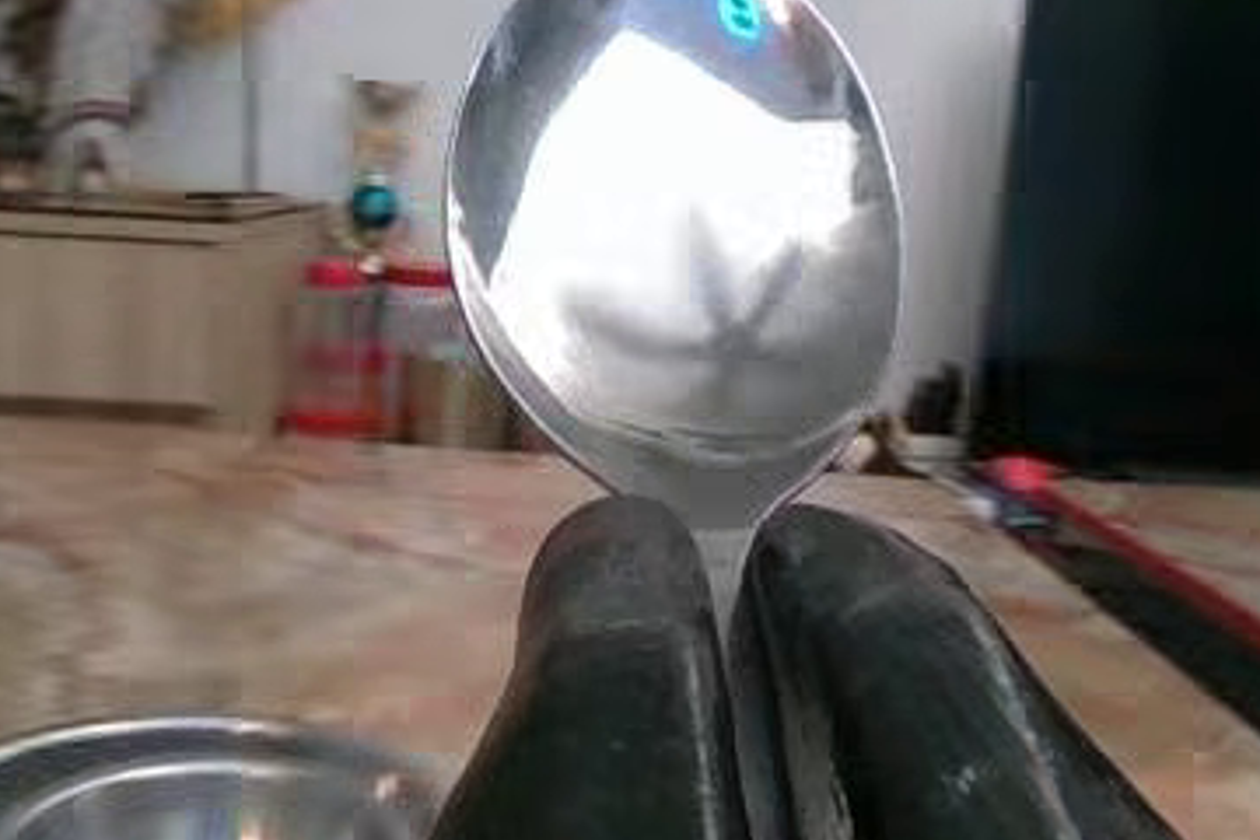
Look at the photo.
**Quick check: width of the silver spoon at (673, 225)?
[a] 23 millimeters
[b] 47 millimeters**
b

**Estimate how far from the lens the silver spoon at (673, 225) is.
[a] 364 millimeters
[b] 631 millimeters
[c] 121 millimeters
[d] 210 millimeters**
c

